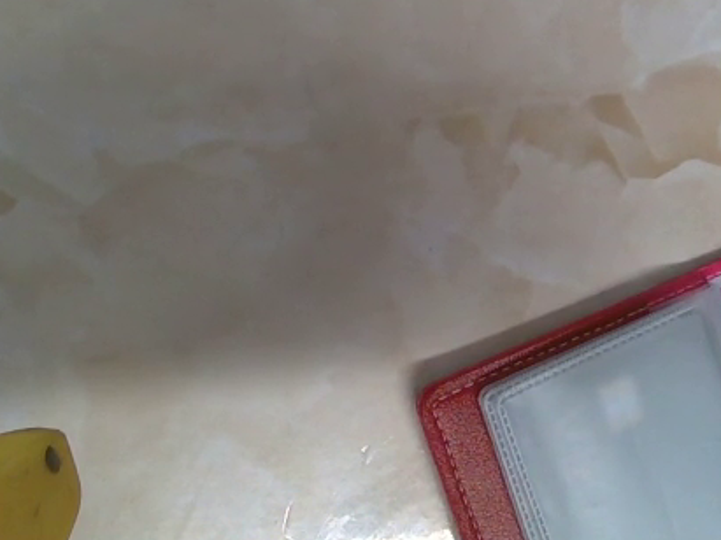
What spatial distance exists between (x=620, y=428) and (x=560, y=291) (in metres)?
0.033

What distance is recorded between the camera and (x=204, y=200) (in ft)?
0.459

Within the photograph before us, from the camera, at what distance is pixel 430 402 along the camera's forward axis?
150 millimetres

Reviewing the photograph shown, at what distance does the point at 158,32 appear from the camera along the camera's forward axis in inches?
5.34

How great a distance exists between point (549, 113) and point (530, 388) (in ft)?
0.200

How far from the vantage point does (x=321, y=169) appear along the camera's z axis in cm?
14.3

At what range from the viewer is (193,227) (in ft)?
0.459

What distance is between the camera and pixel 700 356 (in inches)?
6.03

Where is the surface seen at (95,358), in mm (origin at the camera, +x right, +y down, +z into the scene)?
(-51, 17, 139)

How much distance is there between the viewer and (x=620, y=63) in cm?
15.2

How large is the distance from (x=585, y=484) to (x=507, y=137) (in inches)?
3.12

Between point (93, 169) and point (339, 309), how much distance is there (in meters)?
0.056

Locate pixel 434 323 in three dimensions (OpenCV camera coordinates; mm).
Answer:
(16, 11, 150)

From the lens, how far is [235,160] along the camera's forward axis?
0.140m

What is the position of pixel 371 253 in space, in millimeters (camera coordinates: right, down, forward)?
(2, -4, 146)

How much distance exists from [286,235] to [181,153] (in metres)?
0.026

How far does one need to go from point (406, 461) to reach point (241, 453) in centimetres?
3.5

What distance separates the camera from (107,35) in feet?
0.440
